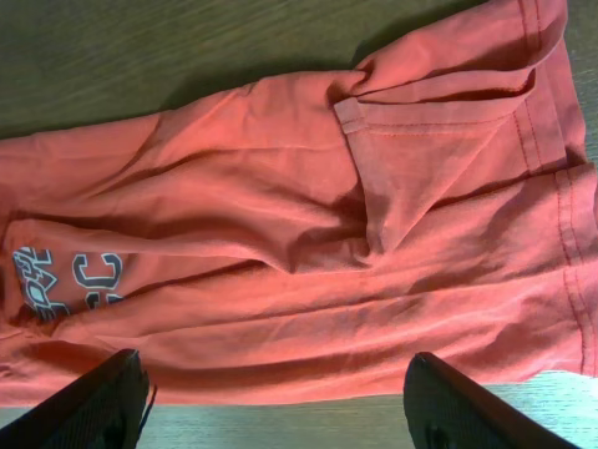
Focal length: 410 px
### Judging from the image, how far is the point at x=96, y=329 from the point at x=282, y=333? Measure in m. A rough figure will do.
0.16 meters

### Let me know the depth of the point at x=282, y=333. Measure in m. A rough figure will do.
0.29 meters

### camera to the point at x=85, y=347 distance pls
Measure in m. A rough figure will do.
0.34 meters

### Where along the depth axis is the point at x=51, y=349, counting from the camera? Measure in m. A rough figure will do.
0.34 meters

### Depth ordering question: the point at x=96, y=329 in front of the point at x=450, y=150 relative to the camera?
no

